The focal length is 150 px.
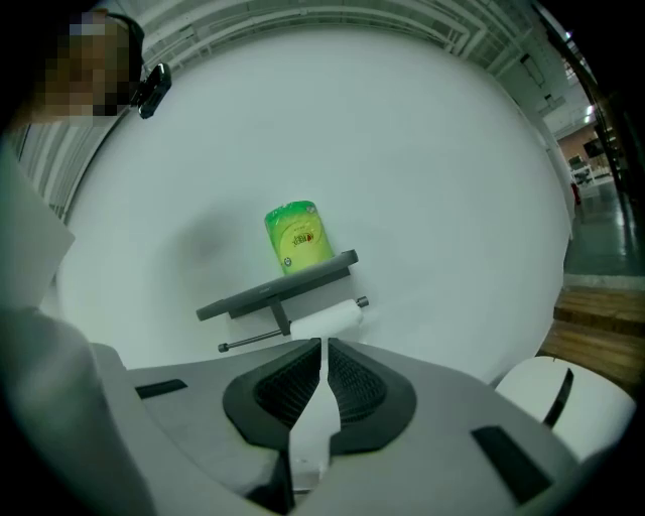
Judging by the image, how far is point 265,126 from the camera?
1.022 feet

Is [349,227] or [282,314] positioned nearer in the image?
[282,314]

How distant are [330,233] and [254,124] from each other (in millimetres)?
370

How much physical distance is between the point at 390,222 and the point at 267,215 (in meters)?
0.253

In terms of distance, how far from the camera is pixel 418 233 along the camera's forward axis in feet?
1.040

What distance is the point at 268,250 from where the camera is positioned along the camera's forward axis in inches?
11.96

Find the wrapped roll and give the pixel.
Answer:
[297, 237]

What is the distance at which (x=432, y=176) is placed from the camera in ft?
1.064

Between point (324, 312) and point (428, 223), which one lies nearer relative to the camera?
point (324, 312)

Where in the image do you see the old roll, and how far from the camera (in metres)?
(328, 320), 0.218 metres

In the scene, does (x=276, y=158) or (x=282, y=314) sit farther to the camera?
(x=276, y=158)

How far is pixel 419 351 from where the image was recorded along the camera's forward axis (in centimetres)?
31.0

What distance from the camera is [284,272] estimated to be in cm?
23.6

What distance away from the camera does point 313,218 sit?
9.19 inches

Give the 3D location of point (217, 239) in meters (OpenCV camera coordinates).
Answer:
(-0.236, -0.044, 0.299)

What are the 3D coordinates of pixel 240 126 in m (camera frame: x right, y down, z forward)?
(-0.228, -0.366, 0.309)

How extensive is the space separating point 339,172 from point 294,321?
12.48 inches

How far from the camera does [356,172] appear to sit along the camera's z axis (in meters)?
0.316

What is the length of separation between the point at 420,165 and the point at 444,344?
480 millimetres
